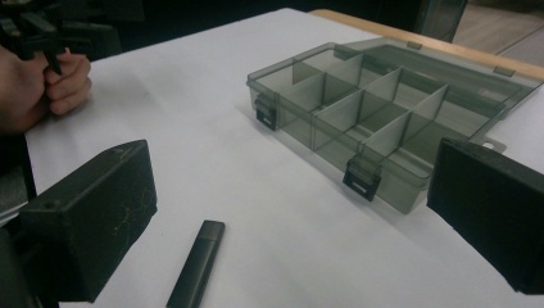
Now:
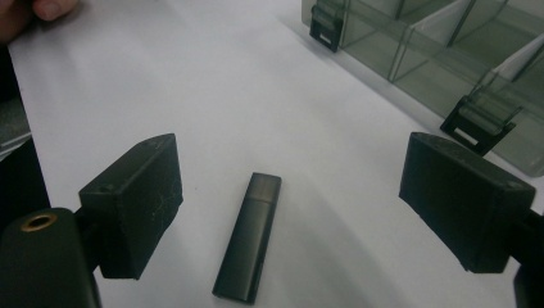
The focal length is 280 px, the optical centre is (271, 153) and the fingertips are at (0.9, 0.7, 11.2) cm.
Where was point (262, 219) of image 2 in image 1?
[208, 252]
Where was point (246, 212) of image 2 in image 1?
[196, 249]
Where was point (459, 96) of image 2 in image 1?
[347, 160]
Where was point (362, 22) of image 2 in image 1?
[288, 111]
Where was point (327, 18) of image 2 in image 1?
[265, 108]
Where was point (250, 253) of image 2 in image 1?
[196, 276]
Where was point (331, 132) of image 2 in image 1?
[266, 189]
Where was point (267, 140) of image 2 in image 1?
[218, 197]
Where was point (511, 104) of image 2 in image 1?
[375, 164]
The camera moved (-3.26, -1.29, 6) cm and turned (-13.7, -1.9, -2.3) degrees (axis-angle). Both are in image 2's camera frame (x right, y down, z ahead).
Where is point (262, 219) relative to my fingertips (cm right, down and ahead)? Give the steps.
Same point in image 1: (208, 252)
Lens distortion: small
With the camera's turn undone = (208, 252) rotated by (13.7, 1.9, 2.3) degrees = (218, 179)
Parallax in x = 218 − 262 = -44 px
Pixels from centre = 218 − 271 = -53 px
Depth = (focal length × move right − pixels from centre × move ahead) / parallax = (280 × (-3.26) − (-53) × 6) / (-44) = (-912.8 − (-318)) / (-44) = -594.8 / (-44) = 13.5 cm
Right of the camera = (x − centre x) × depth / focal length = (262 − 271) × 13.5 / 280 = -0.4 cm
Down from the camera = (y − centre y) × depth / focal length = (219 − 153) × 13.5 / 280 = 3.2 cm
Offset = (right, down, depth) − fingertips = (-0.4, 3.2, 13.5) − (0.9, 0.7, 11.2) = (-1.3, 2.5, 2.3) cm
Between the fingers? no
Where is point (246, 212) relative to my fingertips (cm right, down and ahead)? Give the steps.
Same point in image 1: (196, 249)
Lens distortion: small
With the camera's turn undone = (196, 249) rotated by (13.7, 1.9, 2.3) degrees = (207, 175)
Parallax in x = 207 − 246 = -39 px
Pixels from centre = 207 − 271 = -64 px
Depth = (focal length × move right − pixels from centre × move ahead) / parallax = (280 × (-3.26) − (-64) × 6) / (-39) = (-912.8 − (-384)) / (-39) = -528.8 / (-39) = 13.6 cm
Right of the camera = (x − centre x) × depth / focal length = (246 − 271) × 13.6 / 280 = -1.2 cm
Down from the camera = (y − centre y) × depth / focal length = (212 − 153) × 13.6 / 280 = 2.9 cm
Offset = (right, down, depth) − fingertips = (-1.2, 2.9, 13.6) − (0.9, 0.7, 11.2) = (-2.1, 2.2, 2.4) cm
Between the fingers? no
